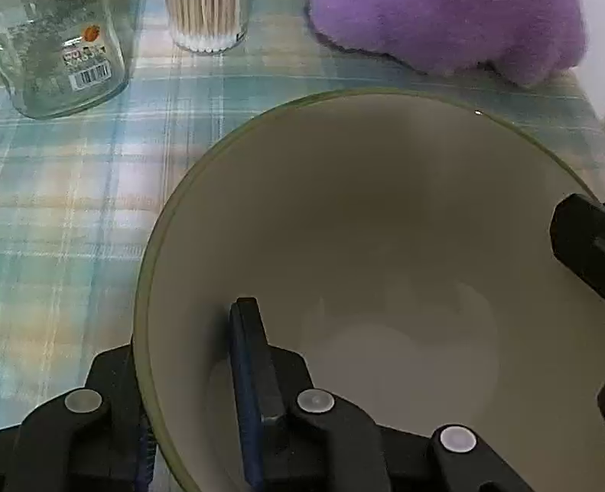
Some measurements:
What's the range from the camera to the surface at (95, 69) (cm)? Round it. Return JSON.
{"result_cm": 23}
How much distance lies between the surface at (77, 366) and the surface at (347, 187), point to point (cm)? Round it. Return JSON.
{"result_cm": 14}
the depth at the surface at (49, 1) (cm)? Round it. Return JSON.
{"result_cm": 18}
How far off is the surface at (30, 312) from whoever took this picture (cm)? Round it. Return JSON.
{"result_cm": 20}
